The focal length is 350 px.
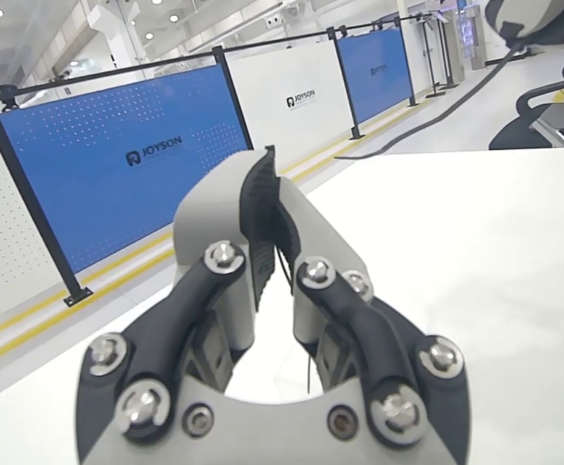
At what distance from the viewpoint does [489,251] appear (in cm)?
37.5

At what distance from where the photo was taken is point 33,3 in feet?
14.457

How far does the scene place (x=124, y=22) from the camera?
5.005 m

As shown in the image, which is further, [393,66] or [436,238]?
[393,66]

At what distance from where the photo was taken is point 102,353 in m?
0.072

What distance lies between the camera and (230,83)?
2.568 metres

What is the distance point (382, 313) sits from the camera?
8.4cm

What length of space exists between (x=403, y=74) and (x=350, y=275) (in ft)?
15.157

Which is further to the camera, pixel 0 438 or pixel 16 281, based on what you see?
pixel 16 281

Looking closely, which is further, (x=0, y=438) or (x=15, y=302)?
(x=15, y=302)

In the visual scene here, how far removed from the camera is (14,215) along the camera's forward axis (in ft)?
5.690

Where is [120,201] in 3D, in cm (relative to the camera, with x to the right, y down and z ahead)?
(-101.5, -19.0, 212.1)

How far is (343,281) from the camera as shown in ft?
0.291

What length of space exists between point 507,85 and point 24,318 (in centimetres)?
476.6

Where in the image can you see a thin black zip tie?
(309, 370)

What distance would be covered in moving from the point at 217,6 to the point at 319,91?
3.384m

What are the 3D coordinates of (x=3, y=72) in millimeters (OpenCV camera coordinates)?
(-4980, -2788, 5436)

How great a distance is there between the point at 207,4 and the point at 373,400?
21.435ft
